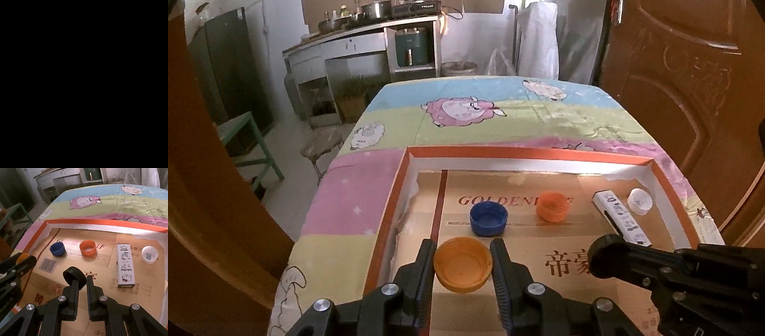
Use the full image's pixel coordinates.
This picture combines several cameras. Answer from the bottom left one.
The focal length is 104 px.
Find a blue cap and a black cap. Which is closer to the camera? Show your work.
Blue cap: at (57, 249), depth ~ 20.7 cm
Black cap: at (74, 276), depth ~ 11.2 cm
Depths: 11.2 < 20.7
Closer to the camera: black cap
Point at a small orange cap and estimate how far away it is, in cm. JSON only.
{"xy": [87, 247], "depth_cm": 19.7}
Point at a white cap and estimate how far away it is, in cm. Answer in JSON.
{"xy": [149, 254], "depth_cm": 14.9}
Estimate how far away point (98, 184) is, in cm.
133.7
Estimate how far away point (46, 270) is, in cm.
19.3
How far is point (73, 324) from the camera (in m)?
0.13
